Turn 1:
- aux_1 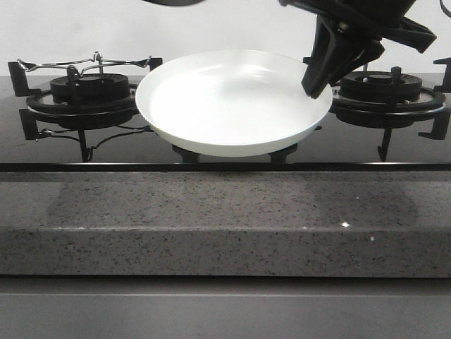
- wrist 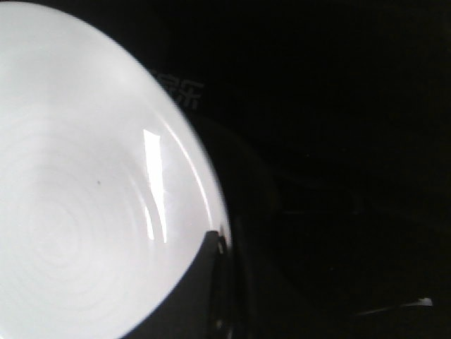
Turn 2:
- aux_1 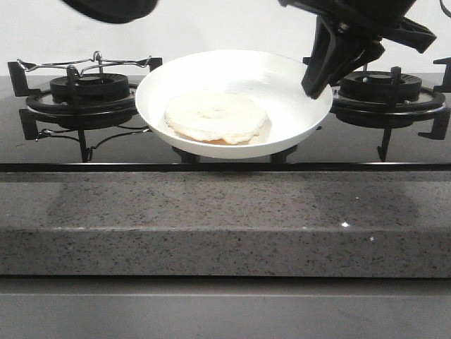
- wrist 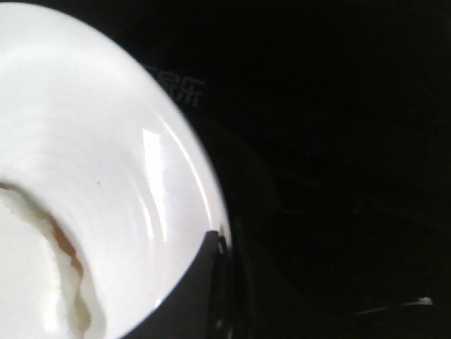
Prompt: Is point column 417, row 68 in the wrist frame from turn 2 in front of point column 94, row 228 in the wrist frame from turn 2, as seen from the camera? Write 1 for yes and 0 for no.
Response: 0

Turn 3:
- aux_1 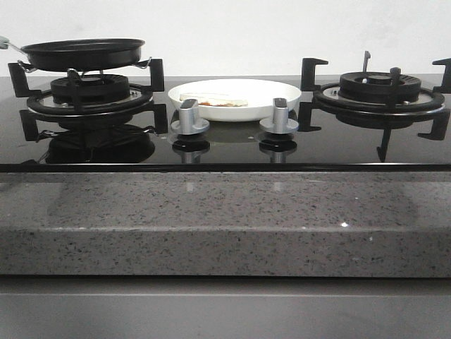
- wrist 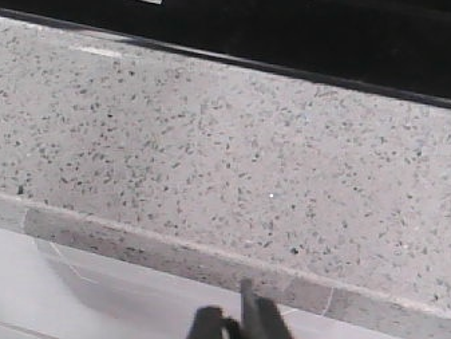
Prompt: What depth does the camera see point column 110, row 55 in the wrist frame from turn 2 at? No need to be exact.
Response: About 124 millimetres from the camera.

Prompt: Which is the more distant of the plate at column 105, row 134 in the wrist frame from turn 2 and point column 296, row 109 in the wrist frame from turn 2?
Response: It's point column 296, row 109 in the wrist frame from turn 2.

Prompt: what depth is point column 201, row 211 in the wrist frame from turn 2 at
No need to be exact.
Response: It's about 120 millimetres away.

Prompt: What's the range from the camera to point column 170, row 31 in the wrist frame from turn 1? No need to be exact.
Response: Roughly 207 millimetres from the viewpoint.

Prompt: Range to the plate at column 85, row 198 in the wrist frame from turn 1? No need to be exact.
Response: Depth: 144 millimetres.

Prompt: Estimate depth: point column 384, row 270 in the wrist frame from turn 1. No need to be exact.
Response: Around 164 millimetres.

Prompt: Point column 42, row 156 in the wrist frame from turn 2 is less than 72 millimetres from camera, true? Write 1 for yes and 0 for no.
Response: 0

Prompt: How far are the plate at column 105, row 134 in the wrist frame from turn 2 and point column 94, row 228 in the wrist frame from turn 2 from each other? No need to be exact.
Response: That's roughly 41 millimetres.

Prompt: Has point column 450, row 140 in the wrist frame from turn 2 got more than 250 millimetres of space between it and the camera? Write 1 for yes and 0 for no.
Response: 0

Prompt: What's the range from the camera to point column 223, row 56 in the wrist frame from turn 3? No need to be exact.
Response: It's roughly 291 millimetres from the lens.

